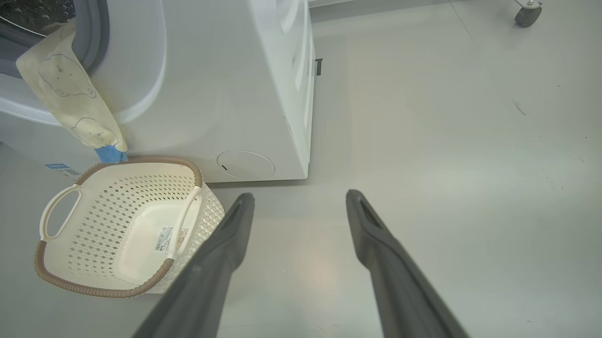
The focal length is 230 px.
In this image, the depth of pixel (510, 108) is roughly 0.520 m.
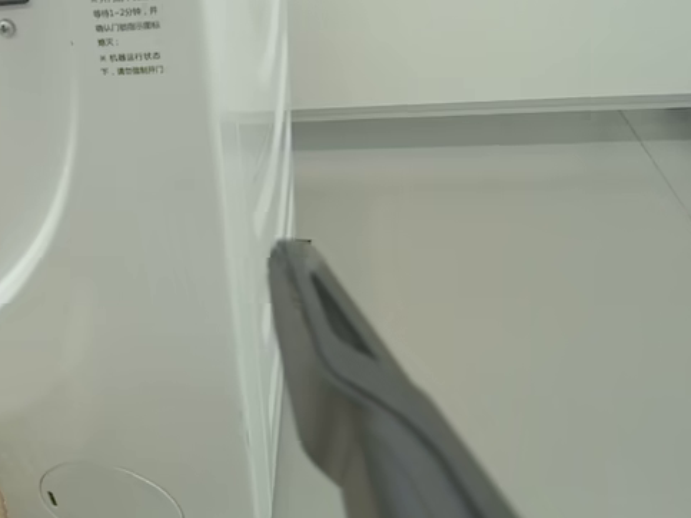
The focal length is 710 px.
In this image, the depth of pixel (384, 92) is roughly 1.040 m.
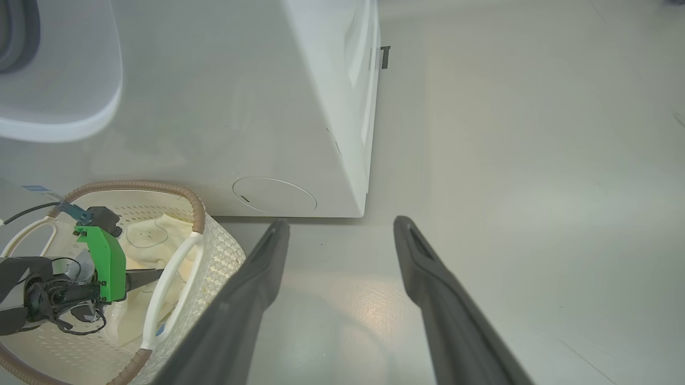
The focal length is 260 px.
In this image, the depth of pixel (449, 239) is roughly 0.370 m.
